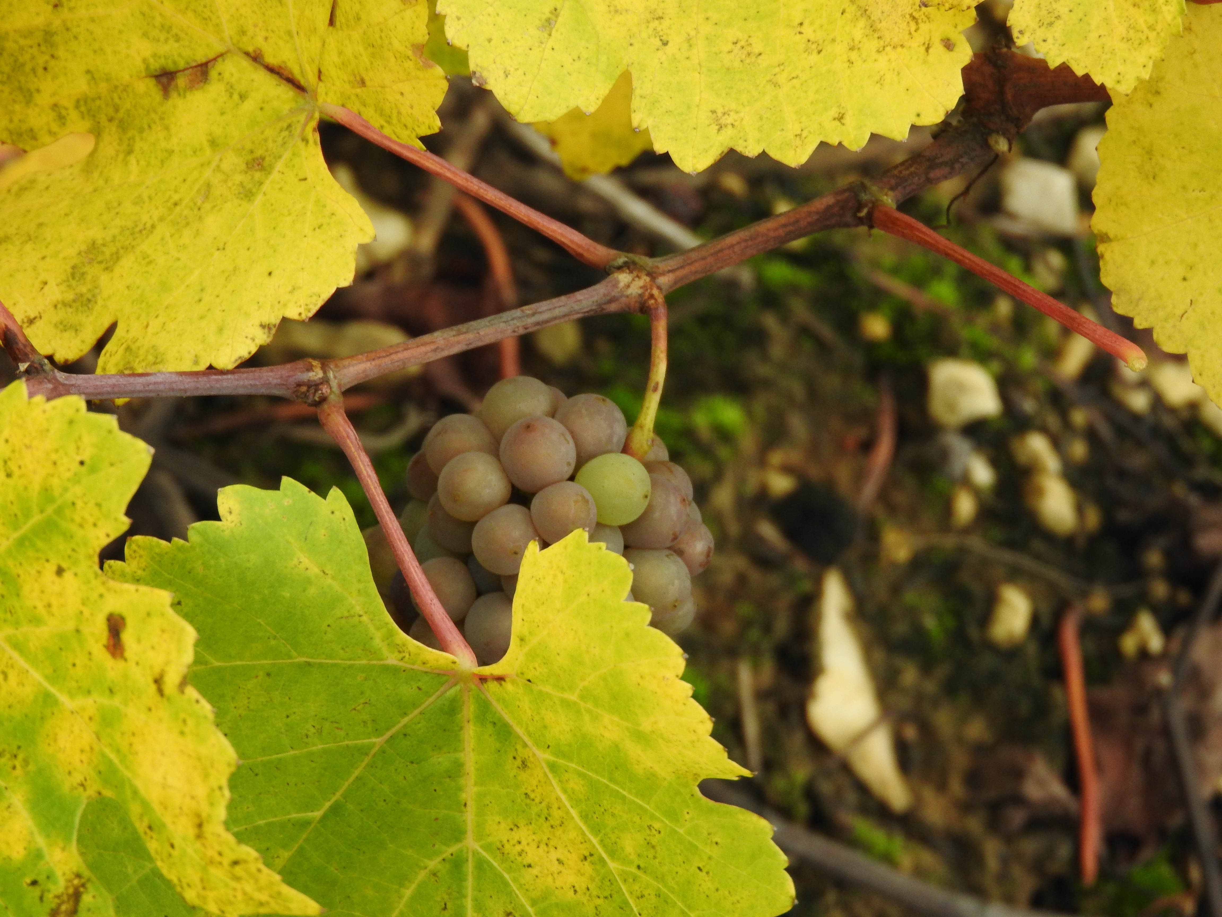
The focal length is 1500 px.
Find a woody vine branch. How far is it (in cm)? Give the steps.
Position in the image: (847, 204)
Endpoints: (34, 393), (1104, 93)
Size in the image = sqrt((1104 - 34)^2 + (393 - 93)^2) = 1111 px
True size ≈ 21.2 cm
Depth = focal length * true size / size in the image = 1500 * 21.2 / 1111 = 28.6 cm
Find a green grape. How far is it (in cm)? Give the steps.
Position in the image: (616, 487)
Endpoints: (595, 456), (636, 517)
Size in the image = sqrt((636 - 595)^2 + (517 - 456)^2) = 73 px
True size ≈ 1.3 cm
Depth = focal length * true size / size in the image = 1500 * 1.3 / 73 = 26.7 cm
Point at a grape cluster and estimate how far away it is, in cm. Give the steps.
Position in the image: (543, 505)
Endpoints: (367, 530), (689, 495)
Size in the image = sqrt((689 - 367)^2 + (530 - 495)^2) = 324 px
True size ≈ 6.1 cm
Depth = focal length * true size / size in the image = 1500 * 6.1 / 324 = 28.2 cm
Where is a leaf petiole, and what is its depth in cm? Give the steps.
Position in the image: (394, 531)
Endpoints: (328, 399), (465, 668)
Size in the image = sqrt((465 - 328)^2 + (668 - 399)^2) = 302 px
True size ≈ 5.3 cm
Depth = focal length * true size / size in the image = 1500 * 5.3 / 302 = 26.3 cm
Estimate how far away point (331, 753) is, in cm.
25.9
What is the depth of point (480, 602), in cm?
28.2
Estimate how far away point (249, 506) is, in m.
0.256
